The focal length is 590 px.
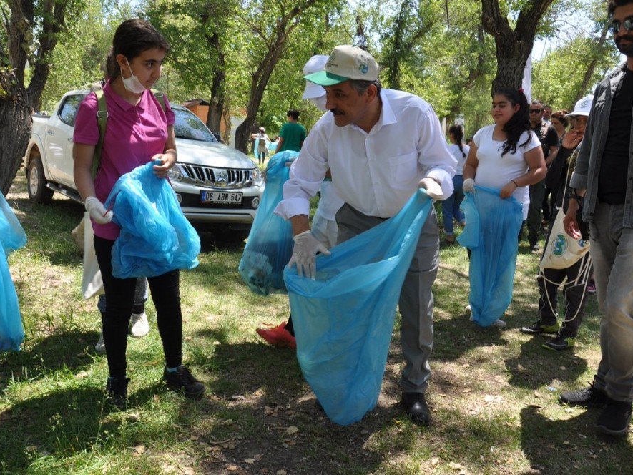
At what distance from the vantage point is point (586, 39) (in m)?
24.0

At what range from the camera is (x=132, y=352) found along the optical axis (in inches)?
140

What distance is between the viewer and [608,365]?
3.11 metres

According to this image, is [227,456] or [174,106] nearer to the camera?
[227,456]

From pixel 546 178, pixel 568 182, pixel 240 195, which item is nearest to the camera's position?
pixel 568 182

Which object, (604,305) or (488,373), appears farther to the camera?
(488,373)

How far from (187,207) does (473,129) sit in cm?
4016

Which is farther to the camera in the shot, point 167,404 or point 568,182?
point 568,182

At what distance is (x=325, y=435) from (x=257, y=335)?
1.36 m

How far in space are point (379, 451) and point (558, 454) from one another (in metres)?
0.87

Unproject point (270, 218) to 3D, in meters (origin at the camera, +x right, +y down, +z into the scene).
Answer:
(-0.31, -0.13, 3.93)

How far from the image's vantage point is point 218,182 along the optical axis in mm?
6719

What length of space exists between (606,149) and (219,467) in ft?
7.71

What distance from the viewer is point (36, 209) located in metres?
8.04

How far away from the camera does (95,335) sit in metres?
3.83

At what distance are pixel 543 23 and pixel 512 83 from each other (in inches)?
264

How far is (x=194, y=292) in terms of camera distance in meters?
4.96

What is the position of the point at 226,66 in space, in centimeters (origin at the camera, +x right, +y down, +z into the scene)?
(-283, -536, 1842)

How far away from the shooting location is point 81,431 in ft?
8.79

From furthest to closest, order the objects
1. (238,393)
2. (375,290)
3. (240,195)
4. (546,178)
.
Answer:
(546,178) → (240,195) → (238,393) → (375,290)

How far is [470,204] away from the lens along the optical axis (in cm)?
452

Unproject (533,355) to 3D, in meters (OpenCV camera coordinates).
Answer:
(1.51, 0.82, 4.10)

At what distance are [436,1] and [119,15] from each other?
11.6 meters
